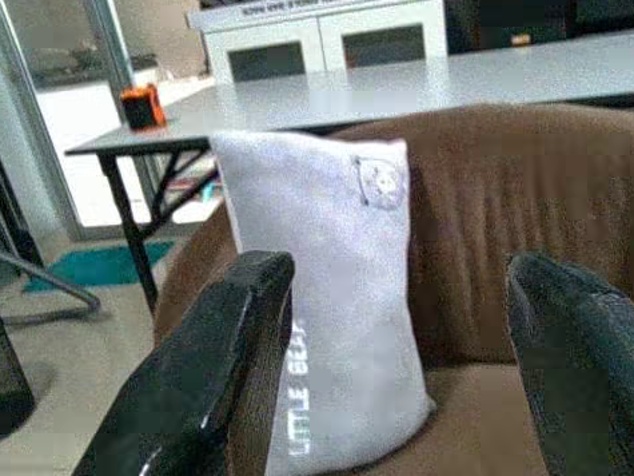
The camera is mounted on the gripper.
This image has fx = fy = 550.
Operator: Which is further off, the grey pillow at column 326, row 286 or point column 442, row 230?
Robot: point column 442, row 230
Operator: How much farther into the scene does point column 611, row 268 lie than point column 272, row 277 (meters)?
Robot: approx. 0.612 m
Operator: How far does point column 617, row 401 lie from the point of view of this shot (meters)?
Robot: approx. 0.061 m
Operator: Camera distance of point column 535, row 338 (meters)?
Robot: approx. 0.088 m
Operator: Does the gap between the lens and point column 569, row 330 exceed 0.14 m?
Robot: no
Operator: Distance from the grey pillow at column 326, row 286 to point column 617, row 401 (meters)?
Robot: approx. 0.559 m
